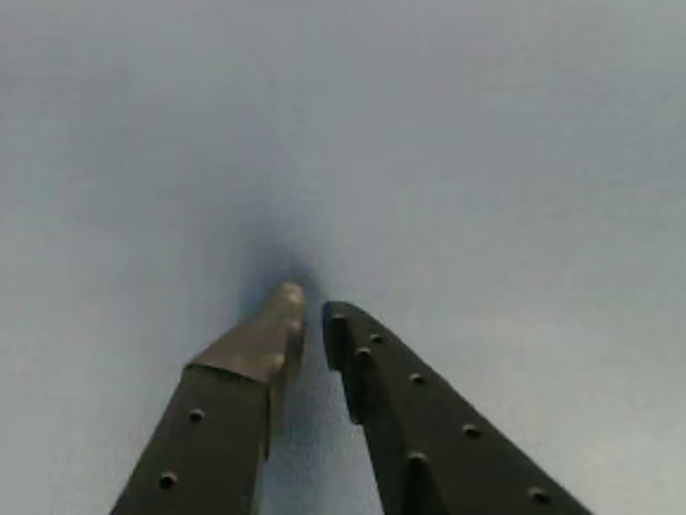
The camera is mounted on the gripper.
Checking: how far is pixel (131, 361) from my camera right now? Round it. 13 centimeters, roughly.
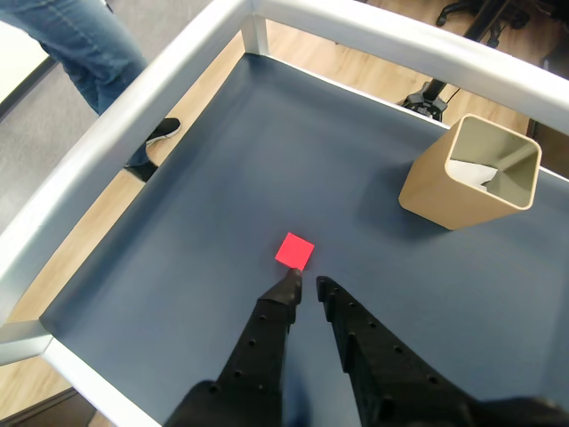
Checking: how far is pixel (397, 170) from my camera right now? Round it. 23 centimeters, roughly.
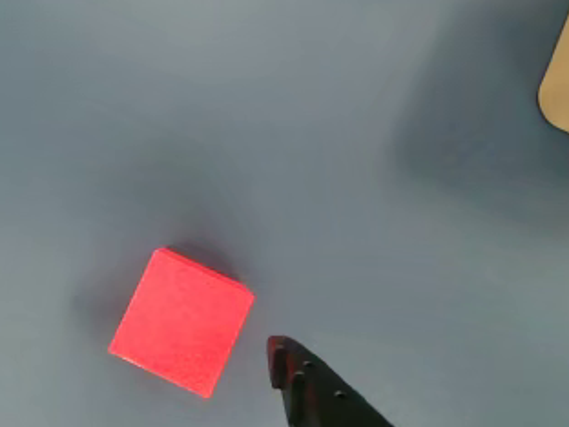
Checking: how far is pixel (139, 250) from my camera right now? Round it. 17 centimeters, roughly.
